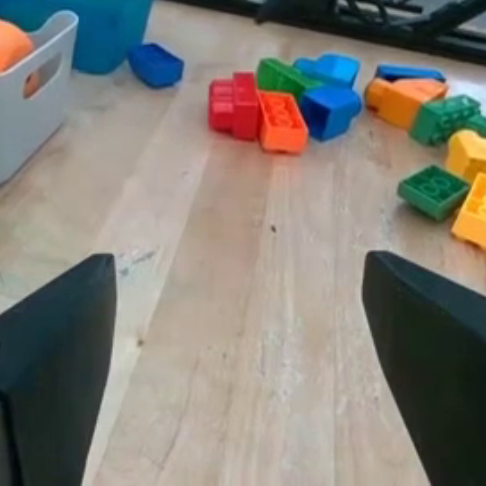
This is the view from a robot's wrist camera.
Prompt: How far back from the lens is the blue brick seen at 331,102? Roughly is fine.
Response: That's 48 cm.

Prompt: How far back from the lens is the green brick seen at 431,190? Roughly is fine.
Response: That's 41 cm.

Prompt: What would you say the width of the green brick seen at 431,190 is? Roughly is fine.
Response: About 4 cm across.

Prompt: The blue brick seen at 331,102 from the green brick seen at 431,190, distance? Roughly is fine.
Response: Approximately 11 cm.

